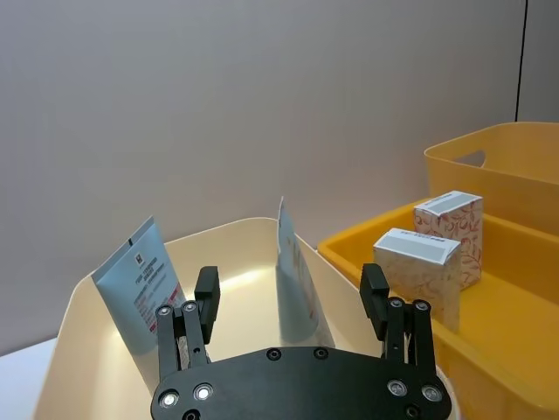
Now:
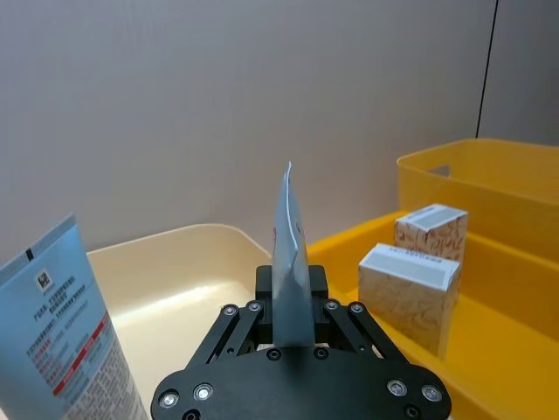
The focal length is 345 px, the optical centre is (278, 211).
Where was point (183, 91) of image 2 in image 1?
[228, 108]
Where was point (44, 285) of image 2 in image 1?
[139, 262]
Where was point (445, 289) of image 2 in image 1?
[442, 263]
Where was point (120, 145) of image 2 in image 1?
[180, 157]
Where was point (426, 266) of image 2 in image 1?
[430, 245]
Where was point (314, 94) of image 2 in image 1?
[341, 98]
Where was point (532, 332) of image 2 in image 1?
[550, 305]
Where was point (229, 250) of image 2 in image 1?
[273, 239]
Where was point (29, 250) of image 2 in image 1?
[130, 239]
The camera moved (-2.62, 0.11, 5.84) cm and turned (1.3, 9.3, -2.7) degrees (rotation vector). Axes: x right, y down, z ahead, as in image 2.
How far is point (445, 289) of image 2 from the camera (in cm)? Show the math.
Same point in image 1: (442, 263)
Lens distortion: small
Corrected for the turn = (442, 263) rotated by (-1.3, -9.3, 2.7) degrees = (376, 274)
Disparity in x = 376 - 445 = -69 px
Pixels from centre = 376 - 278 = 98 px
Depth = (focal length * move right - pixels from centre * move ahead) / disparity = (345 * (-2.62) - 98 * 5.84) / (-69) = (-903.9 - 572.32) / (-69) = -1476.22 / (-69) = 21.4 cm
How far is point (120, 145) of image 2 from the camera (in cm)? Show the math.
Same point in image 1: (180, 157)
Lens distortion: small
Corrected for the turn = (180, 157) rotated by (-1.3, -9.3, 2.7) degrees = (119, 156)
Disparity in y = 156 - 145 = 11 px
Pixels from centre = 156 - 211 = -55 px
Depth = (focal length * move down - pixels from centre * move ahead) / disparity = (345 * 0.11 - (-55) * 5.84) / 11 = (37.95 - (-321.2)) / 11 = 359.15 / 11 = 32.6 cm
